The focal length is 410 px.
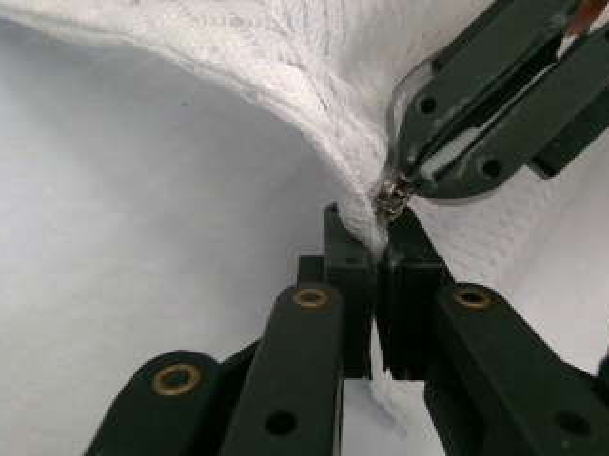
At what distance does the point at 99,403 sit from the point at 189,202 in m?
0.06

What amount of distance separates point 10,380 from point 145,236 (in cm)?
4.8

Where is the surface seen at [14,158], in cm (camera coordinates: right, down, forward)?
(-8.1, -2.0, 11.8)

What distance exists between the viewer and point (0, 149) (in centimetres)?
11.8

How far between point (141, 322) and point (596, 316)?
7.22 inches

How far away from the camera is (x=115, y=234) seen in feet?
0.40

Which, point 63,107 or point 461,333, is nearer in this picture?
point 461,333

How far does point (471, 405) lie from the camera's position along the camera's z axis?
0.217ft

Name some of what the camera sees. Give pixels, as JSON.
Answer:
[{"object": "fabric", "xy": [339, 114]}]

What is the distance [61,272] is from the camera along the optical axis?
114 millimetres

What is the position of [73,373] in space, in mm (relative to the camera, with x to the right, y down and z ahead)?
(-59, 38, 108)

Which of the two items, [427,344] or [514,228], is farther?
[514,228]

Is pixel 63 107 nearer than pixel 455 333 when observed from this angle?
No

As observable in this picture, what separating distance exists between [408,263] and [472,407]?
26 mm

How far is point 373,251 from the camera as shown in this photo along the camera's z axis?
8.8 centimetres

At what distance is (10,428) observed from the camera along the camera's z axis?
0.331ft

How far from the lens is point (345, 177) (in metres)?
0.09

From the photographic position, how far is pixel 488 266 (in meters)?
0.16
